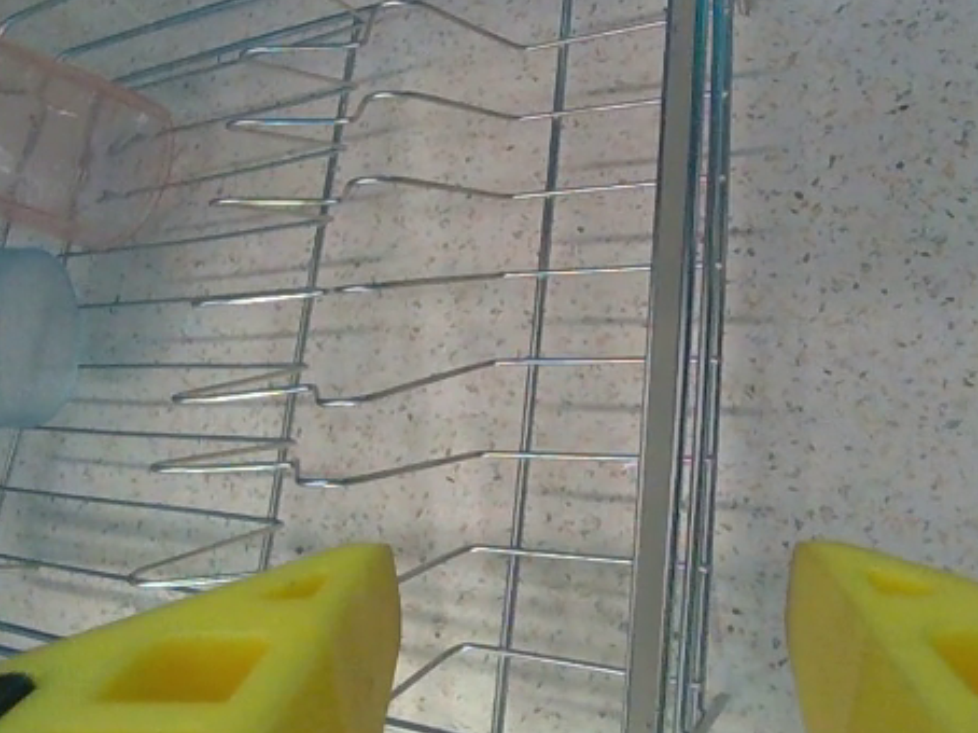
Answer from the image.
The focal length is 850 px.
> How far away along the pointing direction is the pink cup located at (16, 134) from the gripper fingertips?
28.6 centimetres.
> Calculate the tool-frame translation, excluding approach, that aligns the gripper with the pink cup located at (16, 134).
Left: 24.9 centimetres, down: 3.6 centimetres.
